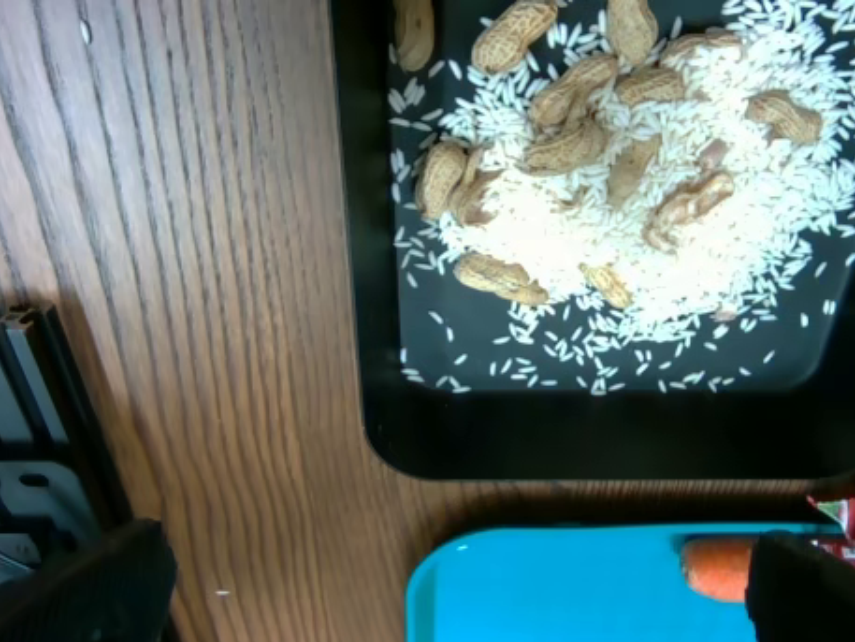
<question>Where do I need to move, side to side and up and down, to be pointing at the teal tray at pixel 532,599?</question>
<answer>Right by 3.6 centimeters, down by 18.5 centimeters</answer>
<question>Distance from the jaw tips to the teal tray at pixel 532,599 along the approach axis?</question>
<answer>Approximately 14.9 centimeters</answer>
